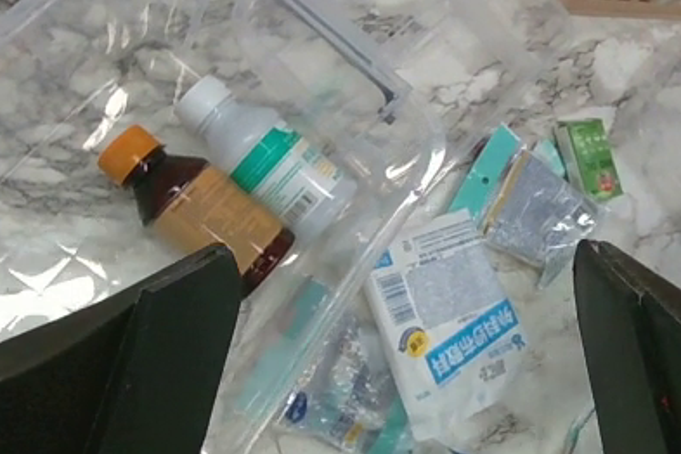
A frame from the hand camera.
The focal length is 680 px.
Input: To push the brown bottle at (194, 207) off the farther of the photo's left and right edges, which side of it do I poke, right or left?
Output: Left.
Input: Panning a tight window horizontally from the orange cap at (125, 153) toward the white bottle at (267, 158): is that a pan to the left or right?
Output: Right.
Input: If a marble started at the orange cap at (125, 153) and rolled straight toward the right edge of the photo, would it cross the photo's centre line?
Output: Yes.
